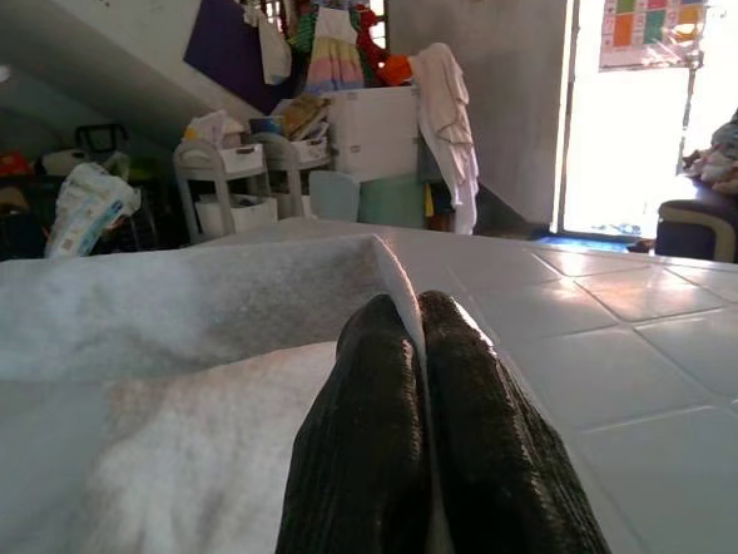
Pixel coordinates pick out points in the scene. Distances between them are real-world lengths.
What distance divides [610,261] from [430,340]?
565 millimetres

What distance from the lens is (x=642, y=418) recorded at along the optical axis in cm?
30.6

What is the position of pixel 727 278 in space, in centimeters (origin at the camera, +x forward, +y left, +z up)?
(51.2, -35.8, -0.2)

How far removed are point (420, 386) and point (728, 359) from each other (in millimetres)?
391

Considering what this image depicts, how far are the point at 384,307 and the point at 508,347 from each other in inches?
13.13

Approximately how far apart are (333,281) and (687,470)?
0.838 feet

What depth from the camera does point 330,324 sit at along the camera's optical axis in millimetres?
104

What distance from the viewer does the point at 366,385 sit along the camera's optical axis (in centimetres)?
6.5

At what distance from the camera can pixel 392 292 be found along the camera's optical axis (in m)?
0.09

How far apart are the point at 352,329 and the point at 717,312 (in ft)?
1.55

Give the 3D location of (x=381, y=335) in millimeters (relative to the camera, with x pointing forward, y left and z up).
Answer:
(74, -2, -9)

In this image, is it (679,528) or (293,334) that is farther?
(679,528)

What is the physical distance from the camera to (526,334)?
418 millimetres

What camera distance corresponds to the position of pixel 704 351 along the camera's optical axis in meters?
0.38

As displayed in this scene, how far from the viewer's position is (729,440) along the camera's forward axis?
0.28 meters

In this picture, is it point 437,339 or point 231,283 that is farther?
point 231,283

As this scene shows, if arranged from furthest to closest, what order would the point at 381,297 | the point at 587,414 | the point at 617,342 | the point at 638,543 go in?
1. the point at 617,342
2. the point at 587,414
3. the point at 638,543
4. the point at 381,297

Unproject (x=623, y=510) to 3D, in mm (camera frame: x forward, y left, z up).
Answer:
(240, -120, -110)

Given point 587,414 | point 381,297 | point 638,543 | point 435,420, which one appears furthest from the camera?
point 587,414

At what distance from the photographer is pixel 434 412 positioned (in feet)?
0.22

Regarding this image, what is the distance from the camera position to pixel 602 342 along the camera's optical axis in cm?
39.8

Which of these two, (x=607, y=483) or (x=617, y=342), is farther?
(x=617, y=342)

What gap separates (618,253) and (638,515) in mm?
421
